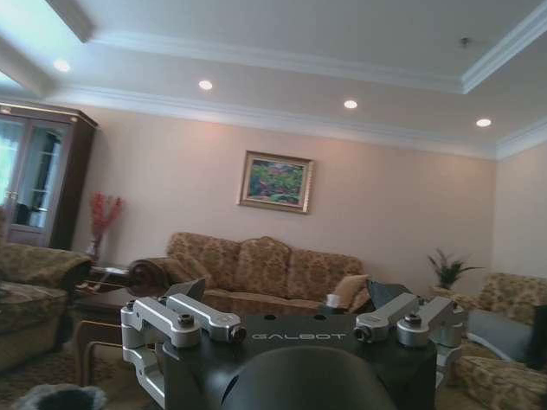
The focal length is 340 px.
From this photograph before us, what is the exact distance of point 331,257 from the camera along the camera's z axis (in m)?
3.507

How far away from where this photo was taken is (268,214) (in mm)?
3837

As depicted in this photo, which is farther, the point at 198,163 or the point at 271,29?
the point at 198,163

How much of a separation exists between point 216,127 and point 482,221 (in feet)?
10.706

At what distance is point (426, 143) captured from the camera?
157.82 inches

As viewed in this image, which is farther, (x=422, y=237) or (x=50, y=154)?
(x=422, y=237)

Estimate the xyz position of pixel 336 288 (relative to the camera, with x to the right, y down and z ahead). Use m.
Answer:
(0.616, 0.825, 3.329)

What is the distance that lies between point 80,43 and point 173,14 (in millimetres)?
1049

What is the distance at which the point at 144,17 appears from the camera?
2.738 m

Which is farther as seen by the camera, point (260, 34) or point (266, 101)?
point (266, 101)

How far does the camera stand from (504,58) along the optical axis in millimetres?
2538

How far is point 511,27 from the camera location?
2352 mm

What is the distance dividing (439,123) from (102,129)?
3.823 m

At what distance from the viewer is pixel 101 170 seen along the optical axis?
151.43 inches

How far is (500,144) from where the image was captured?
155.07 inches

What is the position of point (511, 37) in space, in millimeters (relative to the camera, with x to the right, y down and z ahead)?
(1697, -1198, 2419)

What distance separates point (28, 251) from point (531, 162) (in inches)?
180.50
